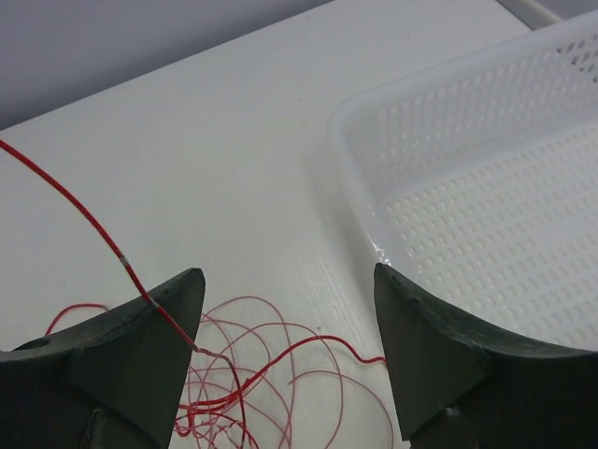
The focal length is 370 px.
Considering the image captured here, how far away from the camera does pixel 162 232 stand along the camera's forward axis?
1.216ft

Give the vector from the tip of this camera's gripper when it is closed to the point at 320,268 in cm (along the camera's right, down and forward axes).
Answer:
(2.2, 1.8, 18.3)

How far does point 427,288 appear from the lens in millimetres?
308

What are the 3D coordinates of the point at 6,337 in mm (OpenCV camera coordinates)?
(-275, 103, 340)

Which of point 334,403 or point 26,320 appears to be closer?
point 334,403

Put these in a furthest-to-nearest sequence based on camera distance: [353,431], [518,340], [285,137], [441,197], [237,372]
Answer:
[285,137] → [441,197] → [237,372] → [353,431] → [518,340]

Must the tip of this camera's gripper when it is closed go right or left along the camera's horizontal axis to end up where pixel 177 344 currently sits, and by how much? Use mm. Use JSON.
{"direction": "left", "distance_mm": 33}

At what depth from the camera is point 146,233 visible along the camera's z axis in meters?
0.372

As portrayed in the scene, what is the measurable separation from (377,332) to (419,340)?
0.724ft

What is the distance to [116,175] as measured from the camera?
0.412 meters

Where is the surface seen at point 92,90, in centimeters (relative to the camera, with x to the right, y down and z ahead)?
(-28.2, -18.6, 49.6)

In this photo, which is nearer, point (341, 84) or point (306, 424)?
point (306, 424)

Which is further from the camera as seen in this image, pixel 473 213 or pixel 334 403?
pixel 473 213

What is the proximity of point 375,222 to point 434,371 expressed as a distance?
15.7 centimetres

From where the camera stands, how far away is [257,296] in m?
0.328

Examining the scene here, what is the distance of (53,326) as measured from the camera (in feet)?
1.113

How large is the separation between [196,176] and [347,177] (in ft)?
0.670

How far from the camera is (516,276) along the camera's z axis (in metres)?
0.303

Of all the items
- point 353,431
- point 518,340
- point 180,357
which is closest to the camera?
point 518,340

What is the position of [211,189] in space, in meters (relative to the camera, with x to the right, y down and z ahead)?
(-0.093, -0.040, 0.387)

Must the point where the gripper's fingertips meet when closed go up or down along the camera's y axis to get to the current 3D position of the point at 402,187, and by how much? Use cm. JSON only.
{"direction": "up", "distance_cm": 5.7}

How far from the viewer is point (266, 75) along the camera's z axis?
0.455m

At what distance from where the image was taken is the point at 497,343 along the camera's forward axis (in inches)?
2.75

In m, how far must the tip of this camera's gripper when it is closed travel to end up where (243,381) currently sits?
0.186

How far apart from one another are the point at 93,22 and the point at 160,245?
0.289 m

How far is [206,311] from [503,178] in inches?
11.83

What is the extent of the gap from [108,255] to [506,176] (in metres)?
0.394
